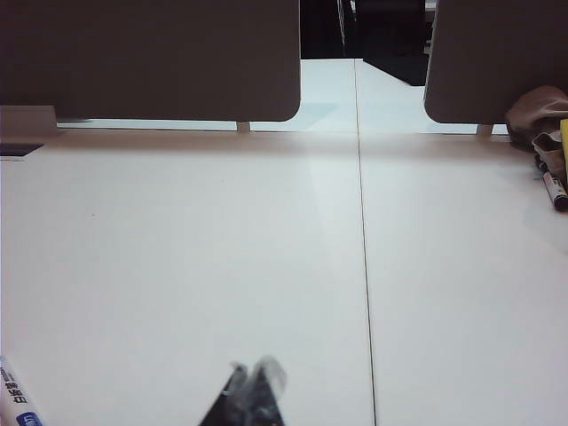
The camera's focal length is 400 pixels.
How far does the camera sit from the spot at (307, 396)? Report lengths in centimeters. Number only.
25.7
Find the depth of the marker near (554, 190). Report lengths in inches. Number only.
18.4
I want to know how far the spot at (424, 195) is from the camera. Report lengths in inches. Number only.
19.3
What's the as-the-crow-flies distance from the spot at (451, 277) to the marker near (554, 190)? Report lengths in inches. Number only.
8.4
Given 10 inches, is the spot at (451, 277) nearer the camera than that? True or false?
false
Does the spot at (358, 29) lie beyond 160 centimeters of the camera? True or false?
true
